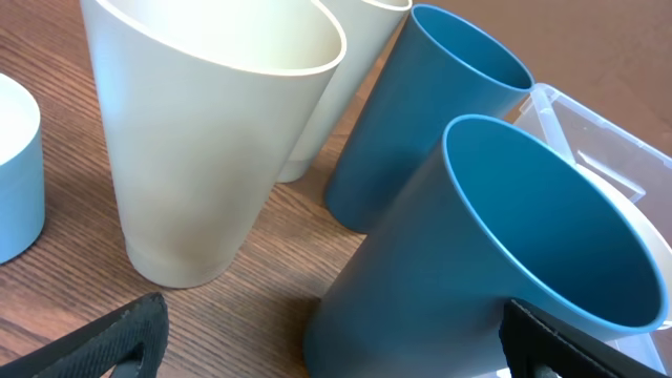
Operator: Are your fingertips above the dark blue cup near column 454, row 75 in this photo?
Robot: No.
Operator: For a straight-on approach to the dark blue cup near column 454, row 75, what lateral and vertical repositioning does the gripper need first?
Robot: Just 6.5 centimetres right and 4.7 centimetres up.
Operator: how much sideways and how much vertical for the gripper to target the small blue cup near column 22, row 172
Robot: 13.9 centimetres left and 1.3 centimetres up, roughly.
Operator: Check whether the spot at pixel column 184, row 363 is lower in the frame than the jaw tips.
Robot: Yes.
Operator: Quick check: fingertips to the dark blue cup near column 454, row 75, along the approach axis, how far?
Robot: Close to 12.8 centimetres.
